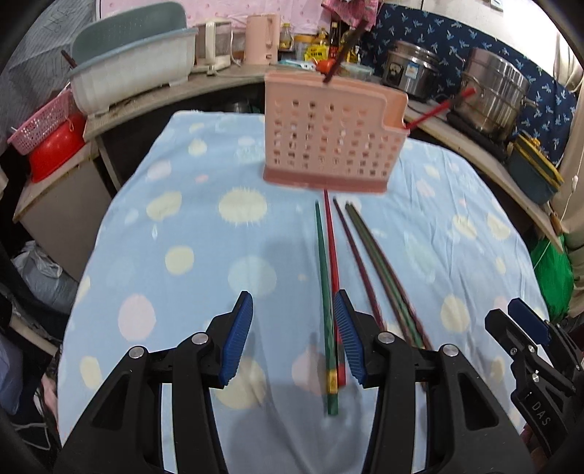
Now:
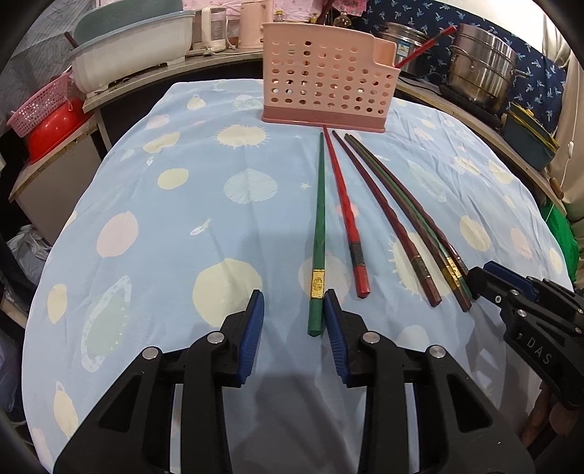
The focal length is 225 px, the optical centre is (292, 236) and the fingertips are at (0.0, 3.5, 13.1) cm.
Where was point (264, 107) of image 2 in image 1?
[266, 167]
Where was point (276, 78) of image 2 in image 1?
[278, 140]
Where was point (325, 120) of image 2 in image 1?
[326, 182]
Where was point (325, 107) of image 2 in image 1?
[327, 170]
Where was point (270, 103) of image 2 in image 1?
[272, 164]
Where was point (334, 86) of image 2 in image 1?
[339, 150]
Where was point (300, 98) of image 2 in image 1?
[303, 162]
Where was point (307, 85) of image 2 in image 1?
[311, 148]
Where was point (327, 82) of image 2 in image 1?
[331, 146]
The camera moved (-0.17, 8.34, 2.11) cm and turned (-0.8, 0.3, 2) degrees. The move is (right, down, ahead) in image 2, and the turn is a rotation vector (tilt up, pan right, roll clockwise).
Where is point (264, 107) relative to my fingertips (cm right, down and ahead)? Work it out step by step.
In image 1: (266, 167)
Lens distortion: too large to triangulate
Estimated depth ≈ 27.6 cm
Right of the camera ≈ -3.9 cm
Down from the camera ≈ -18.1 cm
From the fingertips = (right, down, depth) - fingertips = (-3.9, -18.1, 27.6) - (0.0, 3.5, 13.1) = (-3.9, -21.6, 14.5) cm
Between the fingers? no
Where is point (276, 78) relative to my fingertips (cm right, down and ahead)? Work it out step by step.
In image 1: (278, 140)
Lens distortion: too large to triangulate
Estimated depth ≈ 24.0 cm
Right of the camera ≈ -2.1 cm
Down from the camera ≈ -20.6 cm
From the fingertips = (right, down, depth) - fingertips = (-2.1, -20.6, 24.0) - (0.0, 3.5, 13.1) = (-2.1, -24.1, 10.9) cm
Between the fingers? no
